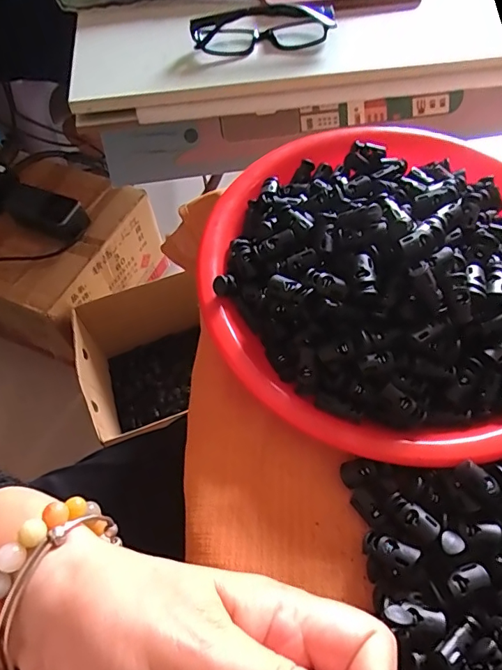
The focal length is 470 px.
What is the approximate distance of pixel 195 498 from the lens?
0.266 m

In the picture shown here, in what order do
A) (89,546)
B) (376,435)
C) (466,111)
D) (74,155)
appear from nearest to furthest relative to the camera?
(89,546)
(376,435)
(466,111)
(74,155)

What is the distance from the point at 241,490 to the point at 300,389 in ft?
0.211

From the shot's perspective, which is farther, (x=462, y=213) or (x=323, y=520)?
(x=462, y=213)

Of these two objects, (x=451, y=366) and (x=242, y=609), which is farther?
(x=451, y=366)

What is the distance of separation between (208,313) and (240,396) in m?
0.055

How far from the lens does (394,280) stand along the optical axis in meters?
0.266

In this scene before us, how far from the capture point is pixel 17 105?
0.841m

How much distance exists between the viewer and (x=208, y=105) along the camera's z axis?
1.429 feet

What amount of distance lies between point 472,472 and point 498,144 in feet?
1.653

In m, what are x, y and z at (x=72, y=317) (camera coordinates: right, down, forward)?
(-0.268, -0.026, 0.711)

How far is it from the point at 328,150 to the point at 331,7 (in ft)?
0.627

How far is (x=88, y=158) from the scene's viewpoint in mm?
935

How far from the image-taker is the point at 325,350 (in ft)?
0.862

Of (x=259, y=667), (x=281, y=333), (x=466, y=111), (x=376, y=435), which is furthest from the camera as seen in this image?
(x=466, y=111)

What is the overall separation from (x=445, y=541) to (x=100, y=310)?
63.4 cm

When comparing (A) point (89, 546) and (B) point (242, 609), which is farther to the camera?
(A) point (89, 546)

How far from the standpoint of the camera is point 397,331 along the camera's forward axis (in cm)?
26.0

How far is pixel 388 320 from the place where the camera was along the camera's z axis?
0.262 m

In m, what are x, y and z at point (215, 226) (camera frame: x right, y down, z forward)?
(-0.025, -0.075, 0.325)

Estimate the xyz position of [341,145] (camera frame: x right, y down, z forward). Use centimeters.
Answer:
(7.1, -14.8, 36.8)

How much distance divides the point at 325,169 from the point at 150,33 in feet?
0.956

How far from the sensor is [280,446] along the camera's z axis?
0.272m
